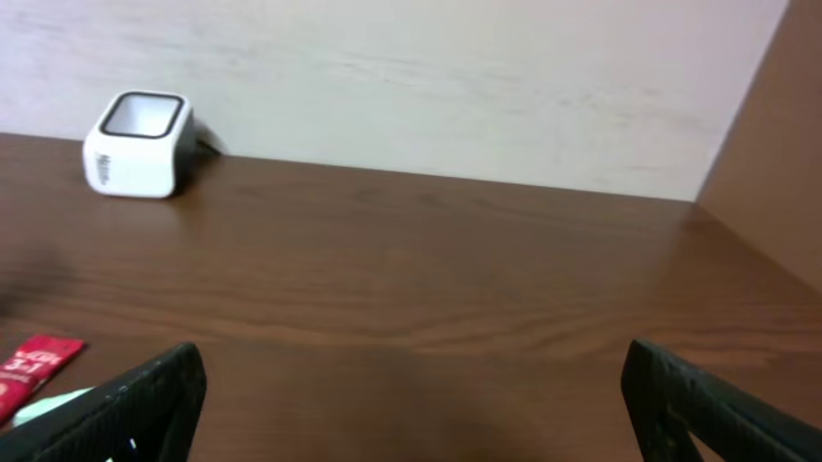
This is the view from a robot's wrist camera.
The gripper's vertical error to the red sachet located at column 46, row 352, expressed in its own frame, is 0.115 m down.
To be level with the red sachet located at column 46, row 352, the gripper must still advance 0.139 m.
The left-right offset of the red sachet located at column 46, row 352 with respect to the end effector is 0.238 m to the left.
